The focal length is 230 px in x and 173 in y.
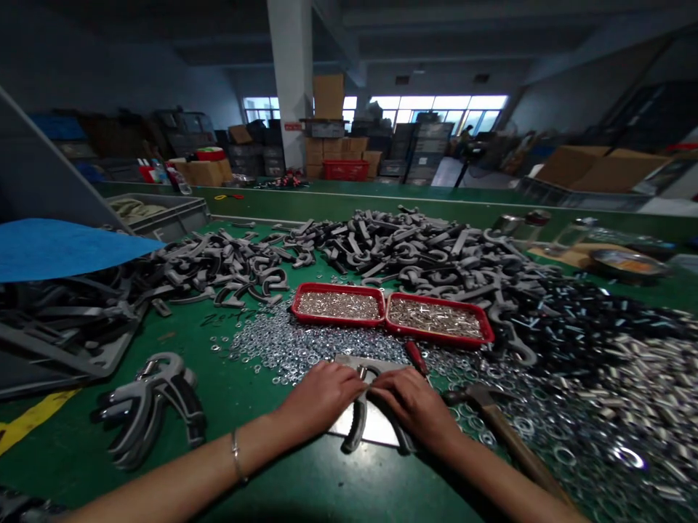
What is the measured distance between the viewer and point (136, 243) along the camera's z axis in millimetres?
459

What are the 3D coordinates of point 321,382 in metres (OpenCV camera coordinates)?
(-0.040, 0.228, 0.304)

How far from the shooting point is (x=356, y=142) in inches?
157.06

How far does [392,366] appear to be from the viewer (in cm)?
40.8

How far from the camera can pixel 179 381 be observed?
11.43 inches

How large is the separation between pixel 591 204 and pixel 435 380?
1.787m

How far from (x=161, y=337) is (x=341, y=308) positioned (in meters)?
0.399

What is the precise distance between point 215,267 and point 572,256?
47.79 inches

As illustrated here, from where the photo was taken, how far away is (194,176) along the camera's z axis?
1492 mm

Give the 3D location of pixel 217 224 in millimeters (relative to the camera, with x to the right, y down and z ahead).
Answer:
(-617, -229, 1014)

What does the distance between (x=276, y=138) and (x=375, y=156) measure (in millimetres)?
4260

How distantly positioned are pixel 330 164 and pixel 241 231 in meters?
3.035

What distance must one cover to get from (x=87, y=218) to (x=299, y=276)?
51.3 centimetres

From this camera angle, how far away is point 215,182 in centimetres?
158.9

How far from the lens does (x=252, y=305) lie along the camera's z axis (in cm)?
54.1

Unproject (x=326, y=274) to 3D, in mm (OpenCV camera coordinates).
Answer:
(-73, 55, 709)

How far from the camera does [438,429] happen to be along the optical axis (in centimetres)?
28.0

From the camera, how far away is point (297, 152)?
4228 millimetres
